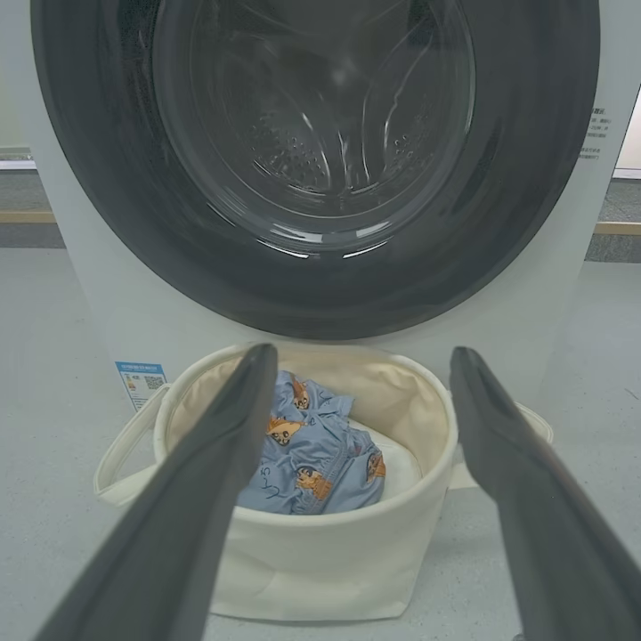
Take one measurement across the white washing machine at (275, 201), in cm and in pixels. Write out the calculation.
Physical size ~ 60.7 cm
Opposite edges: (50, 201), (602, 201)
Size in the image = 602 - 50 = 552 px
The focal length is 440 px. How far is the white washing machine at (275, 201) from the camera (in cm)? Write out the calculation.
Depth = focal length * physical size / size in the image = 440 * 60.7 / 552 = 48.4 cm
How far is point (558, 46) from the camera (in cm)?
34.8
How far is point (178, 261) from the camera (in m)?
0.477
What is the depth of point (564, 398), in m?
0.795
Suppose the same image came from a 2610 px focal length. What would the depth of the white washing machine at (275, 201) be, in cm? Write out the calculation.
Depth = focal length * physical size / size in the image = 2610 * 60.7 / 552 = 287.0 cm
